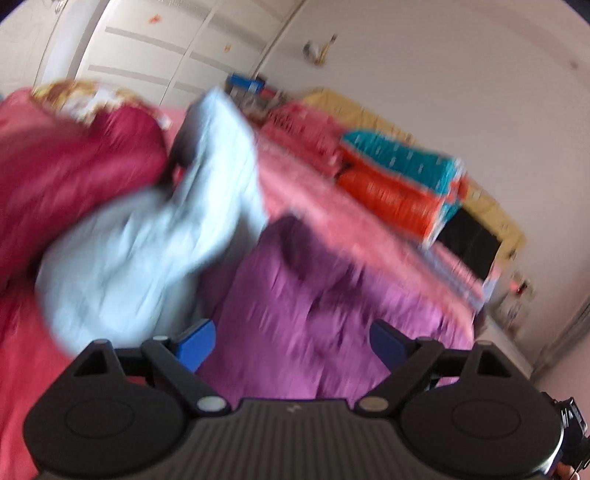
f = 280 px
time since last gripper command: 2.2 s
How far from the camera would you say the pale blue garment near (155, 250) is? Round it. around 0.2 m
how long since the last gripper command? It has been 2.2 s since the last gripper command.
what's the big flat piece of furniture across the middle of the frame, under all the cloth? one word Bed
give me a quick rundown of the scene It's a bedroom seen at a tilt, with a bed that has rumpled fabric in several colours piled on it. Pillows and packaged items sit along the far side by a plain wall, and there are pale panelled doors at the top left. A black gripper with blue tips reaches in from the bottom.
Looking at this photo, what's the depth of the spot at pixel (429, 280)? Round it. around 1.1 m
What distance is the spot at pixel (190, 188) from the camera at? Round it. around 0.2 m
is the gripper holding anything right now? No, the jaws are open and nothing is held between them.
